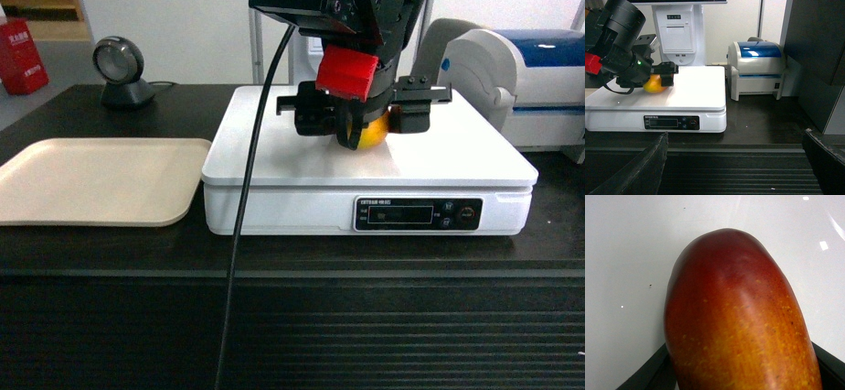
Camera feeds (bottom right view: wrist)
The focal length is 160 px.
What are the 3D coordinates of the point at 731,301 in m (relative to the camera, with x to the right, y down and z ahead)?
(0.005, 0.002, 0.060)

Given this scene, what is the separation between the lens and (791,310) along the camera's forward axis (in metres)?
0.065

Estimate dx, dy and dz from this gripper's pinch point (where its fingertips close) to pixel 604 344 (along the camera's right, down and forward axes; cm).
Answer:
(-8.3, 0.9, 0.6)

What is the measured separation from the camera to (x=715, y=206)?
0.137m

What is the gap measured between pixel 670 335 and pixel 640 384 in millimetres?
21

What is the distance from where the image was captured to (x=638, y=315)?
11.0 cm

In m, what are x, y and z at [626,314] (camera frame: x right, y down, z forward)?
(-0.062, 0.012, 0.110)

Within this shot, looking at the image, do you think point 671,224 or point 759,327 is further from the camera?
point 671,224

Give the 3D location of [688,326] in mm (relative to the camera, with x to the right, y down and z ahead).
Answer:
(-11, 11, 62)

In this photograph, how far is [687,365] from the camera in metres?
0.061

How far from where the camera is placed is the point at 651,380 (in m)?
0.067

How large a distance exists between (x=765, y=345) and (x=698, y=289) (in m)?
0.032

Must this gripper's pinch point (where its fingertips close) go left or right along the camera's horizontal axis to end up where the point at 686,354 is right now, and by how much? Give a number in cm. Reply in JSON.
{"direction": "left", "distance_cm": 2.1}

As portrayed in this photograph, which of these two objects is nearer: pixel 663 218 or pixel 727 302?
pixel 727 302

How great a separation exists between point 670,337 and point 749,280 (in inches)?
1.53

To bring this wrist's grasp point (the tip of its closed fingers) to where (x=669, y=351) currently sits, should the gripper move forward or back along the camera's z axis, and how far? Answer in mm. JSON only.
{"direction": "back", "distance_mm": 31}

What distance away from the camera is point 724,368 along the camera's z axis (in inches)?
2.20

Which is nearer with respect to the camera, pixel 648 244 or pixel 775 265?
pixel 775 265

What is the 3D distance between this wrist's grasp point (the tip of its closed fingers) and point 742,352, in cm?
4.4

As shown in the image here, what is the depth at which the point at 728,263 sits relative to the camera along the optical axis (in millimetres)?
66

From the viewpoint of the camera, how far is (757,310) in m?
0.059

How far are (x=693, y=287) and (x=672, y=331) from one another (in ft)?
0.064

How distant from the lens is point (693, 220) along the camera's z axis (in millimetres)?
132

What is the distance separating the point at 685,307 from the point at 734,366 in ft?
0.091

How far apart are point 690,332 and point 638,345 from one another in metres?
0.065
